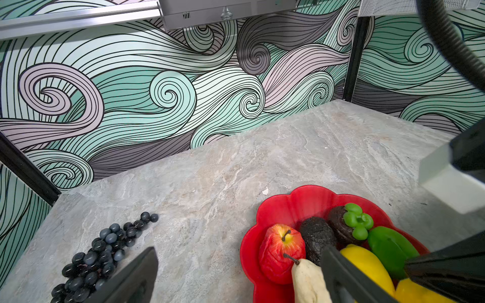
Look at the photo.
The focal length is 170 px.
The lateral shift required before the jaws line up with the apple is 2.6 inches right.
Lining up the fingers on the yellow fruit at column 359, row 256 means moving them 6.4 inches right and 5.0 inches down.
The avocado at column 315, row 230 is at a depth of 10.5 inches.
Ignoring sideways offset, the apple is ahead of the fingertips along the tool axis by 4.1 inches.
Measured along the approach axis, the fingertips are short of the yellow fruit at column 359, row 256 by 3.3 inches.
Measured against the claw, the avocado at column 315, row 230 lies right.
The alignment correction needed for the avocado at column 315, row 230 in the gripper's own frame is 4.9 inches right and 5.1 inches down.
